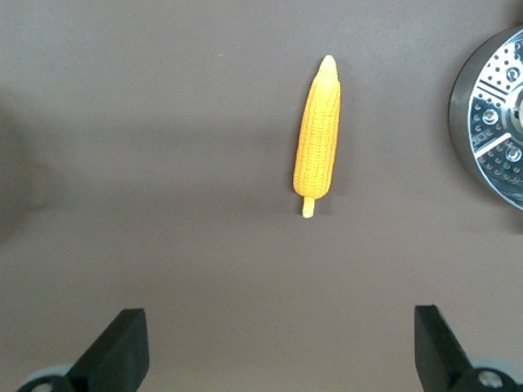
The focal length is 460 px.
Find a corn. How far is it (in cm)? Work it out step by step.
Pixel: (318, 134)
Edge pixels: (306, 217), (330, 55)
Apparent span = sqrt((330 - 306)^2 + (217 - 55)^2) = 164 px
True span: about 21.5 cm
Depth = focal length * true span / apparent span = 460 * 21.5 / 164 = 60.3 cm
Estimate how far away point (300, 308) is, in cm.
64.5
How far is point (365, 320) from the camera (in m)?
0.647
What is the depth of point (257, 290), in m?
0.641
